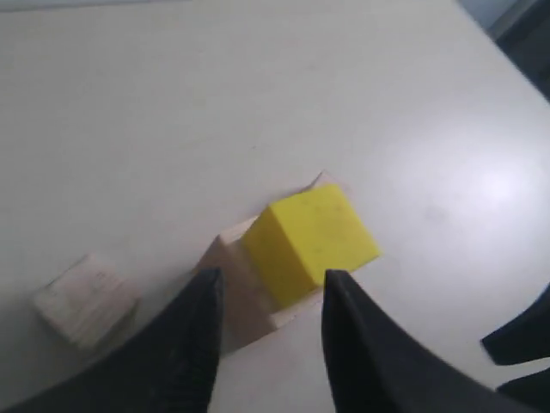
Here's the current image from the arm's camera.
distance from camera to the surface at (296, 350)?
A: 77.4 cm B: 37.5 cm
Answer: B
distance from camera to the surface at (473, 217)?
A: 95.9 cm B: 54.8 cm C: 17.9 cm D: 31.3 cm
Answer: B
distance from camera to the surface at (378, 113)?
A: 58.1 cm B: 113.3 cm
Answer: A
distance from camera to the surface at (410, 142)?
A: 57.6 cm B: 39.1 cm
Answer: A
